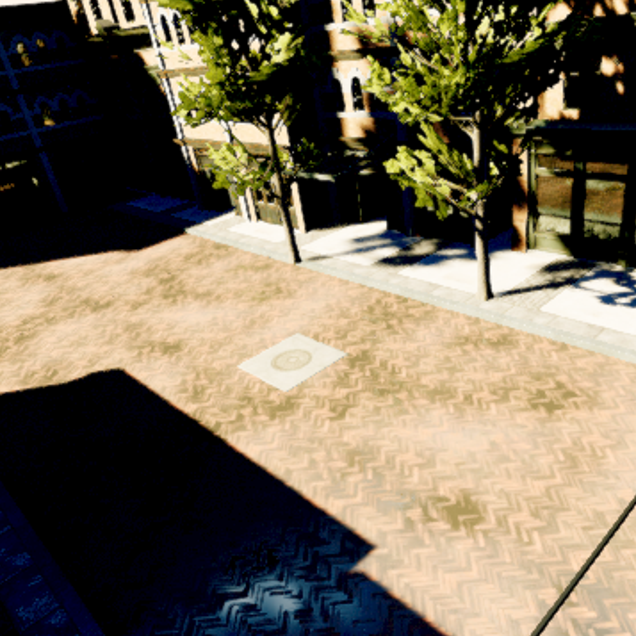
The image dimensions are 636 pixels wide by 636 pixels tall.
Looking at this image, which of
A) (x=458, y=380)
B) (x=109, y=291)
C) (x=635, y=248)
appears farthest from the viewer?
(x=109, y=291)

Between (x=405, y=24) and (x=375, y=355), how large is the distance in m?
8.20

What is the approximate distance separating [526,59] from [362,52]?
8695 mm

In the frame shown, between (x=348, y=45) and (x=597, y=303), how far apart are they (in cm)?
1209

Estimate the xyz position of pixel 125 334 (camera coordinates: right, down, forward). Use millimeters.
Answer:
(-5765, 565, 17830)

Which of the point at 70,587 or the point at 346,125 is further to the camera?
the point at 346,125

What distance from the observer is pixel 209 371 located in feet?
49.0

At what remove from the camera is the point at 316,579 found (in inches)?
338

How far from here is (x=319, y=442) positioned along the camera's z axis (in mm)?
11557

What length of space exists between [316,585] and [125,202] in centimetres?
2867

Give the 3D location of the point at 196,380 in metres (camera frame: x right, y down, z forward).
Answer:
(-3.01, 1.64, 14.64)

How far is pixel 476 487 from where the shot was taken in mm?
9693

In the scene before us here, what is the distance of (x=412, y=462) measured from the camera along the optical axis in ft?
34.6

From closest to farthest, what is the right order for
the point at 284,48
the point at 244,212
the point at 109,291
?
the point at 284,48
the point at 109,291
the point at 244,212

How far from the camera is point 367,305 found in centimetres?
1688

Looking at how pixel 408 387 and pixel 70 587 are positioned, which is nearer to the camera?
pixel 70 587

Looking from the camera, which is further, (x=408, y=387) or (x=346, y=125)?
(x=346, y=125)

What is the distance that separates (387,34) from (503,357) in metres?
7.90

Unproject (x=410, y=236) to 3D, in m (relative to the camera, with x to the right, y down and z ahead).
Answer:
(3.49, -2.94, 21.02)

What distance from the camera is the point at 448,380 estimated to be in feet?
41.9

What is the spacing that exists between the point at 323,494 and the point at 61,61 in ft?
100

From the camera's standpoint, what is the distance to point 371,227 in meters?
22.8

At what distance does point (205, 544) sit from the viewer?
31.6 feet
